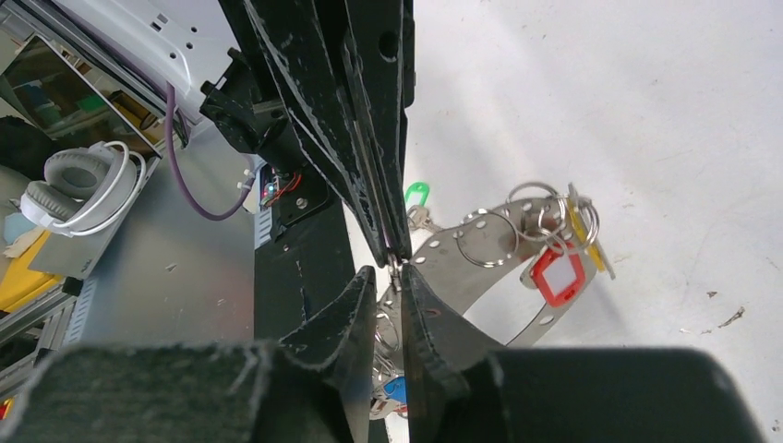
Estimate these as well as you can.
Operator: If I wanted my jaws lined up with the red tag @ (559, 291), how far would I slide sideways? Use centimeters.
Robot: 8.2 cm right, approximately.
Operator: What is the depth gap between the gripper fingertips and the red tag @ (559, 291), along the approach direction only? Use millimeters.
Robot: 17 mm.
